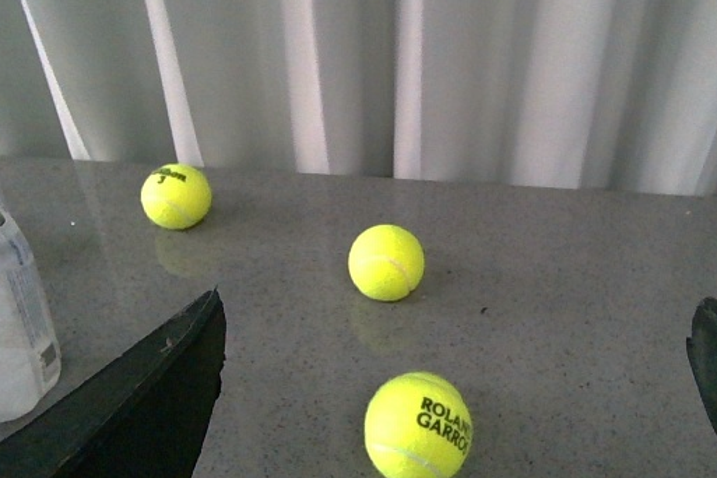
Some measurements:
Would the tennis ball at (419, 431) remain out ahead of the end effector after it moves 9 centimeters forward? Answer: yes
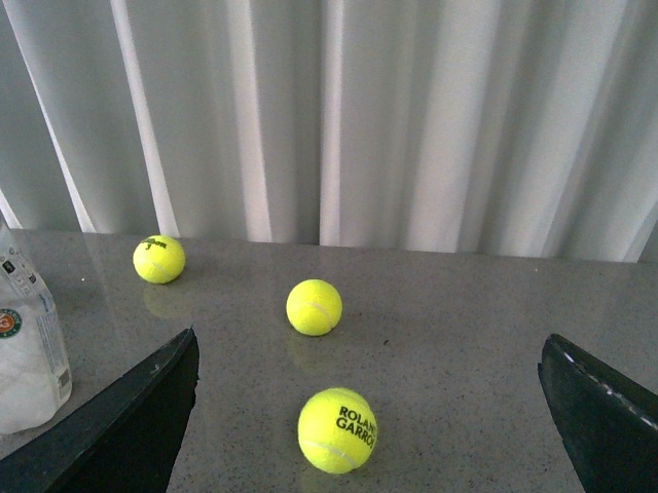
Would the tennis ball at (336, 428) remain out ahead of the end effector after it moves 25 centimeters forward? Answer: no
